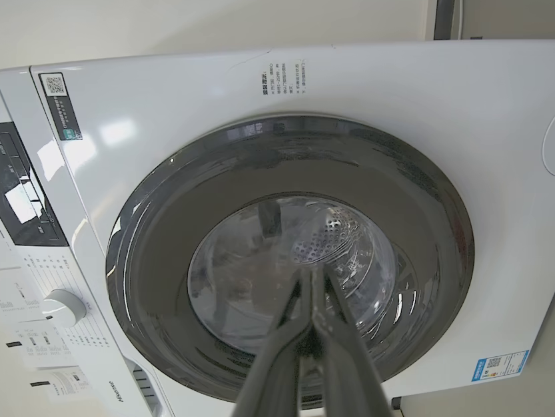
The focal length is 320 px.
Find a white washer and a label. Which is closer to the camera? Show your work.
White washer: at (447, 195), depth: about 36.2 cm
Label: at (498, 367), depth: about 59.1 cm
Depths: 36.2 < 59.1
Closer to the camera: white washer
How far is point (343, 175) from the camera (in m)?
0.345
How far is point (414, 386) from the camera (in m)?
0.600
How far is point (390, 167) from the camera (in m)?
0.337
